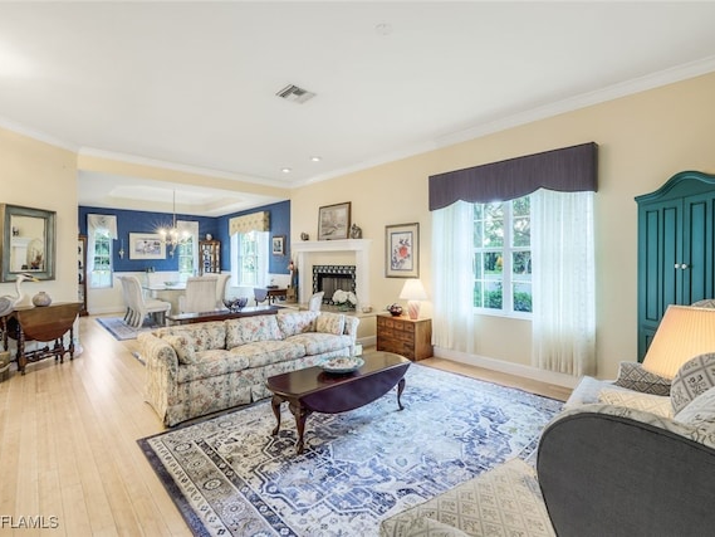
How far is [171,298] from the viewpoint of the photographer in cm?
746

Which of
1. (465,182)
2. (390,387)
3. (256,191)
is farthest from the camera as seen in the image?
(256,191)

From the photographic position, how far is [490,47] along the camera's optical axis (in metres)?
2.63

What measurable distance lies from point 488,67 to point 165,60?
2562 millimetres

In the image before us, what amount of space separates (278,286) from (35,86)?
16.4 feet

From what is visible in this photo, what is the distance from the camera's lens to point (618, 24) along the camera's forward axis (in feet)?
7.72

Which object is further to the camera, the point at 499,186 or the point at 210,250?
the point at 210,250

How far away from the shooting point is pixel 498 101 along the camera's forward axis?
11.6 ft

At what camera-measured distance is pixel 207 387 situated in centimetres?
309

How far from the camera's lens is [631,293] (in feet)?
10.5

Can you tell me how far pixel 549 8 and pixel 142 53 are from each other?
2866mm

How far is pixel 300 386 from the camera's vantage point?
253cm

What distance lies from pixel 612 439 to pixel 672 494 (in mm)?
107

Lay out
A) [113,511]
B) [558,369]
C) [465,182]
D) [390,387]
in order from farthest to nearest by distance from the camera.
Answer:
[465,182] → [558,369] → [390,387] → [113,511]

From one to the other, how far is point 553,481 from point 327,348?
3231mm

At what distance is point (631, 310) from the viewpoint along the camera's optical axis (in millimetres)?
3195

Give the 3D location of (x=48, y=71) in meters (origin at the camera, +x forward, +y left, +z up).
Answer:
(3.08, 2.53, 1.62)

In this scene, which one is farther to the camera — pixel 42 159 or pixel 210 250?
pixel 210 250

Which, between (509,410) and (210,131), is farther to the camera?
(210,131)

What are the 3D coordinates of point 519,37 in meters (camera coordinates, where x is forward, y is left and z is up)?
(2.50, -1.15, 1.63)

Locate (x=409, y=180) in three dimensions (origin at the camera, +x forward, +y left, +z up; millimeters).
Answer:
(5105, -739, 1248)

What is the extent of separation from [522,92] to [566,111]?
1.96 feet

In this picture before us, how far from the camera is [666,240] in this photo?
104 inches
